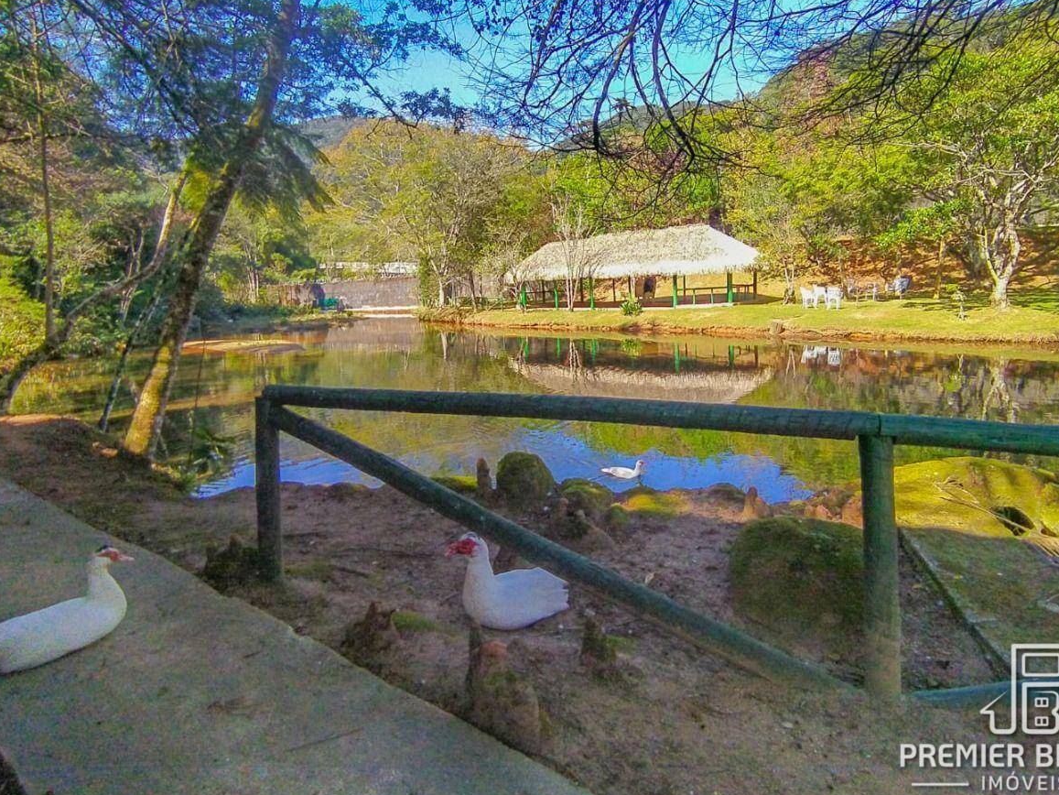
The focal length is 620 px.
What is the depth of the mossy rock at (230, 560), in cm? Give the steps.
Endpoints: (201, 569), (259, 569)
Real size: about 24.4 cm
Apparent size = 259 - 201 = 58 px
Depth = focal length * real size / apparent size = 620 * 24.4 / 58 = 260.8 cm
